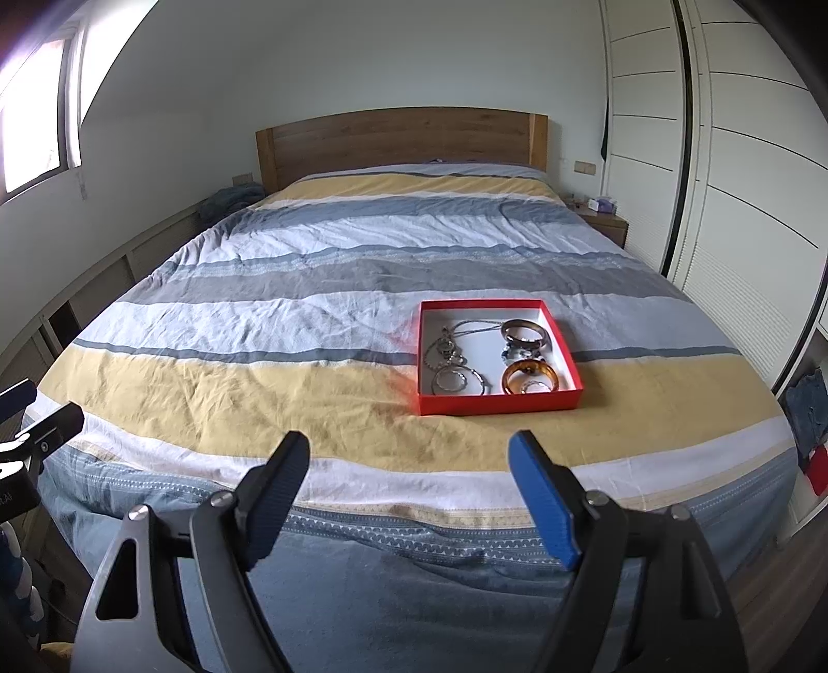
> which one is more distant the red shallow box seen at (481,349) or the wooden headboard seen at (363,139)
the wooden headboard
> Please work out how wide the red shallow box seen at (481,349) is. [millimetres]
217 millimetres
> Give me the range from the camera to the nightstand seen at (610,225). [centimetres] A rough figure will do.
155 centimetres
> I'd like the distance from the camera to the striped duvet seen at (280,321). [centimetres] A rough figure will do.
54 centimetres
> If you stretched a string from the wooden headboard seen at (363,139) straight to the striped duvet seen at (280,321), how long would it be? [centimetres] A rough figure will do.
164 centimetres
